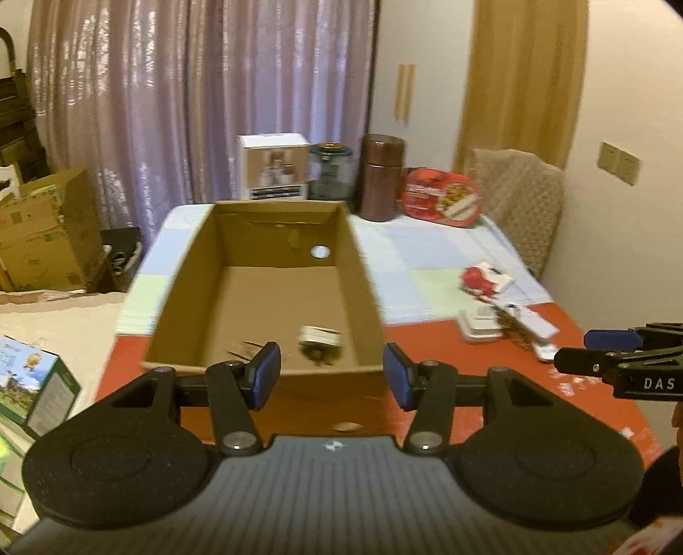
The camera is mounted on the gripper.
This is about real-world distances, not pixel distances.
spatial distance point (x=165, y=237) to point (x=220, y=187) = 39 inches.
d_depth(point (x=220, y=187), point (x=509, y=138)) = 28 inches.
depth reading for point (x=165, y=237) = 25 inches.
Euclidean distance point (x=219, y=47) to point (x=412, y=354) = 58 inches.
